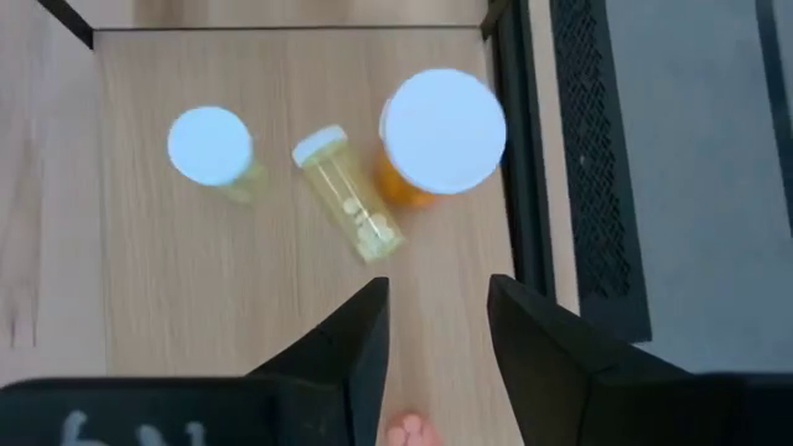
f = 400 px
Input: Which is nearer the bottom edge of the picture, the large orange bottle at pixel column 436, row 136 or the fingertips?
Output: The fingertips are nearer the bottom of the picture than the large orange bottle at pixel column 436, row 136.
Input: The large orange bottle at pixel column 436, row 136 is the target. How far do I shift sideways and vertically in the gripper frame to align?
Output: It's 0.2 cm to the right and 3.5 cm up in the gripper's frame.
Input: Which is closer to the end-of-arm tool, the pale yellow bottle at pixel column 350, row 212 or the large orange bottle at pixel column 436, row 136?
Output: Should be the large orange bottle.
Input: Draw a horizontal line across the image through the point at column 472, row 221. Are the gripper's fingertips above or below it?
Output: The gripper's fingertips appear below the point at column 472, row 221 in the image.
